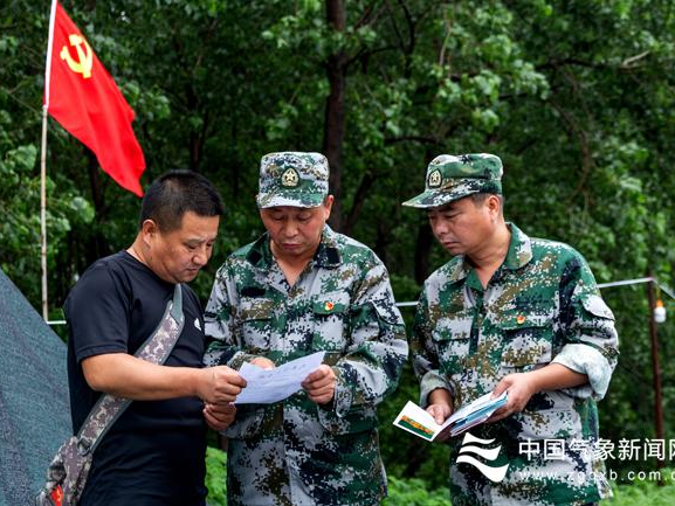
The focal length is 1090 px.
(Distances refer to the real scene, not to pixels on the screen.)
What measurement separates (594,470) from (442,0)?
32.6 feet

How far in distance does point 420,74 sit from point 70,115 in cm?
689

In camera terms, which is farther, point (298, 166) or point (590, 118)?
point (590, 118)

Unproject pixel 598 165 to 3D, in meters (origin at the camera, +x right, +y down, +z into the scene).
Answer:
(2.99, -1.00, 12.52)

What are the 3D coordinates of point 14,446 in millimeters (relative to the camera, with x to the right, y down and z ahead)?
(-1241, 746, 4179)

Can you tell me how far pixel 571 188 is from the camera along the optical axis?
45.4ft

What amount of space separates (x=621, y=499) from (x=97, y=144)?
4019 millimetres

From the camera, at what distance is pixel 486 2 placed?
12.0m

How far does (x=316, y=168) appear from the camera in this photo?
3396mm

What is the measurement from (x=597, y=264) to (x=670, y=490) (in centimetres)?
429

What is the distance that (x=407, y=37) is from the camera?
14.5 metres

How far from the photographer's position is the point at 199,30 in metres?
13.2

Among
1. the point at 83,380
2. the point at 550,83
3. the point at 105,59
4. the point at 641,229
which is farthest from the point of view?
the point at 550,83

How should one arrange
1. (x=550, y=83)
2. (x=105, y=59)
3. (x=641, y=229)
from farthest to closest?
(x=550, y=83), (x=641, y=229), (x=105, y=59)

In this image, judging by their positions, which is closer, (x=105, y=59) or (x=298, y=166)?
(x=298, y=166)

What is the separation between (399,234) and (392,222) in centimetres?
22

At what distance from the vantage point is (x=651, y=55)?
12.5 m

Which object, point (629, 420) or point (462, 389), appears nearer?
point (462, 389)

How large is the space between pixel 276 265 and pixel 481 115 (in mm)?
7291

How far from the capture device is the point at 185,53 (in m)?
13.3

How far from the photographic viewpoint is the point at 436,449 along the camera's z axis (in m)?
15.7

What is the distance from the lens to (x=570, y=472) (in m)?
3.31

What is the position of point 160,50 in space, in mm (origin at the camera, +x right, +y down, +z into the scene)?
(-2139, -2451, 13190)
